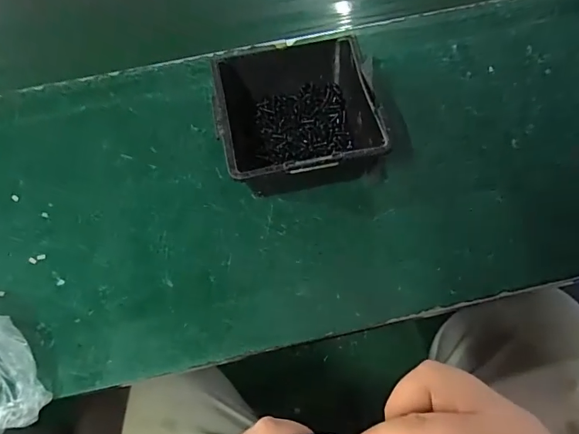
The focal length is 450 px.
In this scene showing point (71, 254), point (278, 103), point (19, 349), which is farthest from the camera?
point (278, 103)

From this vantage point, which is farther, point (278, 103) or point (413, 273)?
point (278, 103)

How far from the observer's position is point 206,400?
1.607 feet

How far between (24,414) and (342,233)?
0.253 meters

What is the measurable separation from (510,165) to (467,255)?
0.093 m

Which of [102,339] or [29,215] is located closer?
[102,339]

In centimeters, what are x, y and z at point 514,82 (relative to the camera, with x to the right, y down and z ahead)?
(20.8, -12.4, 41.5)

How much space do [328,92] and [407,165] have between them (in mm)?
94

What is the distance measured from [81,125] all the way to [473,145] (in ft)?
1.148

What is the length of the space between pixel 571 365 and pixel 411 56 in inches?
14.44

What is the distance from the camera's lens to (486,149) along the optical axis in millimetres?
390

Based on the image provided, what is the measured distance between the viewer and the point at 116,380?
1.045ft

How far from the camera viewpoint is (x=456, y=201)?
372 millimetres

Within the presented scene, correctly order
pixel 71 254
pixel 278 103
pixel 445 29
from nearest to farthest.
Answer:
pixel 71 254
pixel 278 103
pixel 445 29

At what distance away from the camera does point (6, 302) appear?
0.342m

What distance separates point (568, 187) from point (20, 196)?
0.459 metres

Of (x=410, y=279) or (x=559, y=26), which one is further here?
(x=559, y=26)

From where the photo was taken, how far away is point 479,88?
415 mm

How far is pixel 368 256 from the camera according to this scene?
34.5cm

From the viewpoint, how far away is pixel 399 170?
0.377m

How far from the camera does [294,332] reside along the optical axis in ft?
1.059

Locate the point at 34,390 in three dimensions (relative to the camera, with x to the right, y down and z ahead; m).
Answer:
(-0.171, 0.116, 0.300)

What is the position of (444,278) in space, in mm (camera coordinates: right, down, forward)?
(119, 48, 345)
